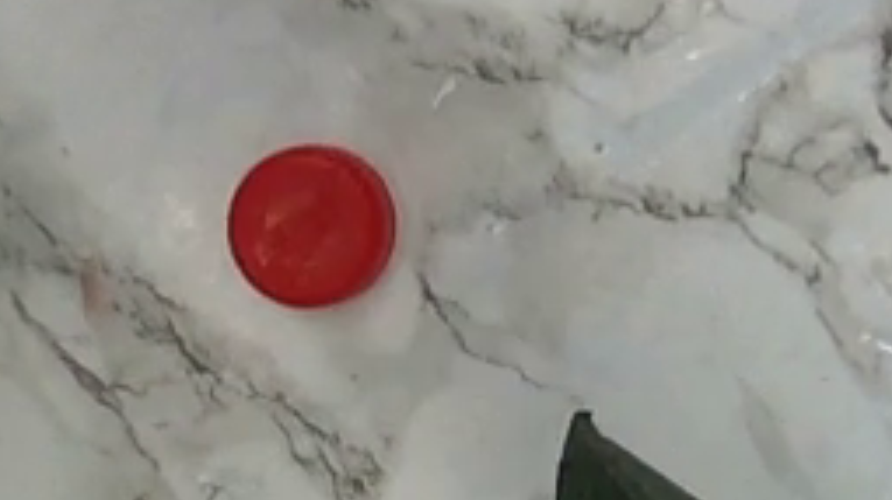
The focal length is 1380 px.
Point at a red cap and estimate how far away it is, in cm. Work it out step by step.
Location: (313, 211)
Endpoints: (229, 225), (397, 225)
Span in the image = 397 - 229 = 168 px
Real span ≈ 3.2 cm
Depth = focal length × real span / span in the image = 1380 × 3.2 / 168 = 26.3 cm
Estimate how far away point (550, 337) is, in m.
0.27
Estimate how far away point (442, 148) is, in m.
0.27
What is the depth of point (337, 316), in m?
0.28
